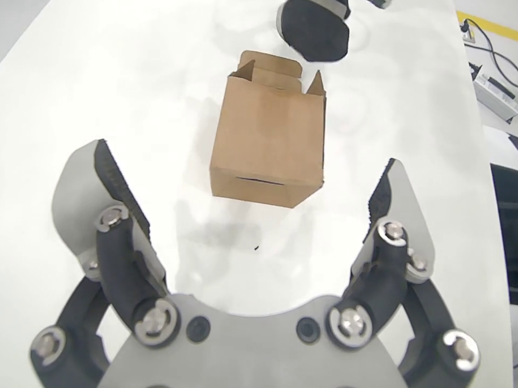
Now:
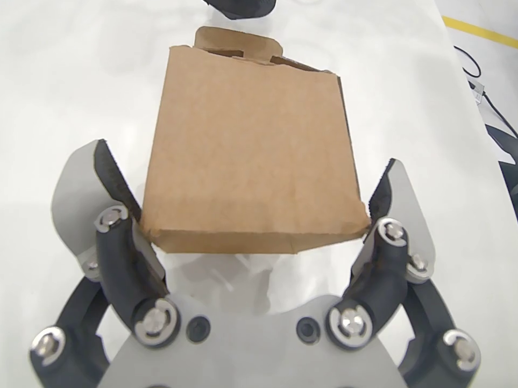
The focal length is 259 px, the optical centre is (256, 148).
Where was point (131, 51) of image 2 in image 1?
[223, 71]
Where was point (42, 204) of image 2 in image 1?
[177, 165]
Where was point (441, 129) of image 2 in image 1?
[444, 137]
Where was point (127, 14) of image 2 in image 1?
[219, 43]
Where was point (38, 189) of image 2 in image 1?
[174, 156]
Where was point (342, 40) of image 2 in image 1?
[372, 63]
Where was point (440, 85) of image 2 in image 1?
[450, 102]
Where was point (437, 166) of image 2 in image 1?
[435, 165]
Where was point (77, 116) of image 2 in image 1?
[193, 114]
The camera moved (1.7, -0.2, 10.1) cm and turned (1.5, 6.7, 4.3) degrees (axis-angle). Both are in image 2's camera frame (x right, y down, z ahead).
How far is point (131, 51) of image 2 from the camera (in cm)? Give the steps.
Match in image 1: (223, 71)
Lens distortion: small
Without the rotation = (223, 71) rotated by (-1.5, -6.7, -4.3) degrees = (186, 80)
Disparity in x = 186 - 131 = 55 px
Pixels from centre = 186 - 256 = -70 px
Depth = (focal length * move right - pixels from centre * move ahead) / disparity = (259 * 1.7 - (-70) * 10.1) / 55 = (440.3 - (-707)) / 55 = 1147.3 / 55 = 20.9 cm
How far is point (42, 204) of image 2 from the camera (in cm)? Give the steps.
Match in image 1: (177, 165)
Lens distortion: too large to triangulate
Depth by eye: about 14.3 cm
